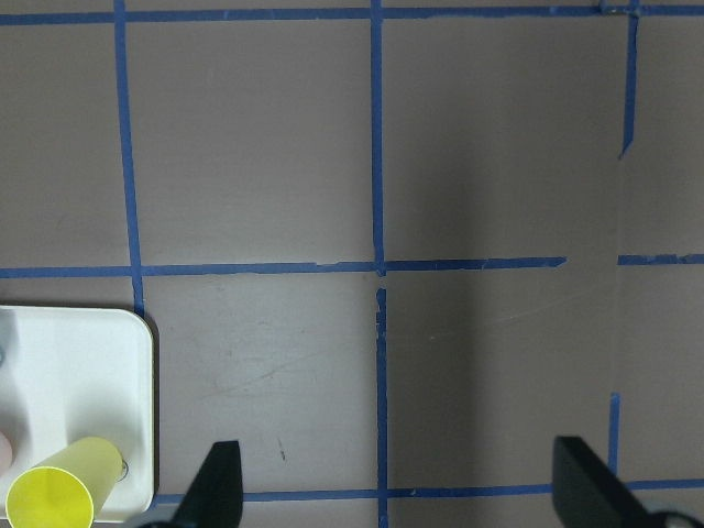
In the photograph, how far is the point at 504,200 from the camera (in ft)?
1.65

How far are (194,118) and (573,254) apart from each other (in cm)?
39.6

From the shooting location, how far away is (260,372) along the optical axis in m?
0.52

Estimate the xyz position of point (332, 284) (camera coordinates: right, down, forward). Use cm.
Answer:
(-2.3, 1.8, 51.1)

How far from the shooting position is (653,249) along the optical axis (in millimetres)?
512

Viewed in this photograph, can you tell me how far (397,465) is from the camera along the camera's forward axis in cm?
53.3

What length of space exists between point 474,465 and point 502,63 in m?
0.41

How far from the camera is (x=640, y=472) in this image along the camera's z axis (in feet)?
1.77

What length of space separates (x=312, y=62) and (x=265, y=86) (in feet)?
0.17

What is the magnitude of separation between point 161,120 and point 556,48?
384 millimetres

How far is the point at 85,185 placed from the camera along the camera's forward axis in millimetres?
496

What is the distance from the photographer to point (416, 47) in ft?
1.59

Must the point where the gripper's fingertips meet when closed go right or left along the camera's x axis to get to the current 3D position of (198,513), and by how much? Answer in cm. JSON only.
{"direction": "left", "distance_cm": 4.7}

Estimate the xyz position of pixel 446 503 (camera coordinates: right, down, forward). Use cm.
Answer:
(9.6, 25.1, 53.9)

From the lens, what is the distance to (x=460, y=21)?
19.02 inches

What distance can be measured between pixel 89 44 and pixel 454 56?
0.35m

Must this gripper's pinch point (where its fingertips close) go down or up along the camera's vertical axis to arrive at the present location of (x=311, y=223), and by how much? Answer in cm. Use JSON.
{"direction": "up", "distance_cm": 9.9}

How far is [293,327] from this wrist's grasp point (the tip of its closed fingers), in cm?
36.3

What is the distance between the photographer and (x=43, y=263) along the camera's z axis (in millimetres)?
504

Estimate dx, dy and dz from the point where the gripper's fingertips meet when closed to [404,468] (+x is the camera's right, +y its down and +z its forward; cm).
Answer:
(3.9, 15.4, 37.3)

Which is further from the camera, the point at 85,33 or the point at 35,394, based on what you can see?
the point at 35,394

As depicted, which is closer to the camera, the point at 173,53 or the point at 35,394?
the point at 173,53

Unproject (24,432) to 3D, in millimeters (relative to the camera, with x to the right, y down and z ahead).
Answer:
(-339, 171, 521)

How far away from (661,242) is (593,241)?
0.07 m
